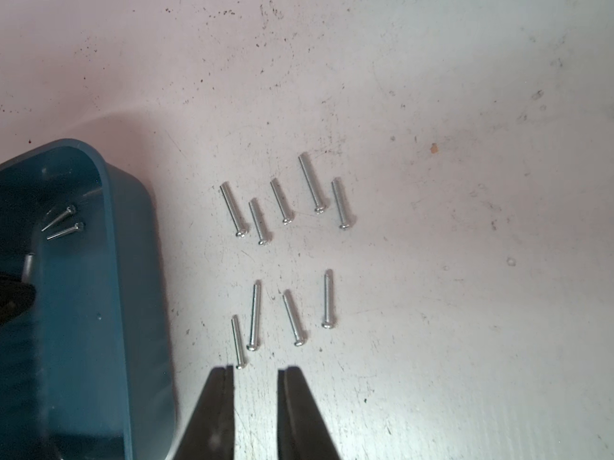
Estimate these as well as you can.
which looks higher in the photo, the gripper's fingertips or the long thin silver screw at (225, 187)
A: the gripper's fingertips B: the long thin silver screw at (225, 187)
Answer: B
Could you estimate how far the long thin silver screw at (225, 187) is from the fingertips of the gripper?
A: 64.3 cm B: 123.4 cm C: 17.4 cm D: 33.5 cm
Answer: C
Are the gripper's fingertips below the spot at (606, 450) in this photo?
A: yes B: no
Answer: B
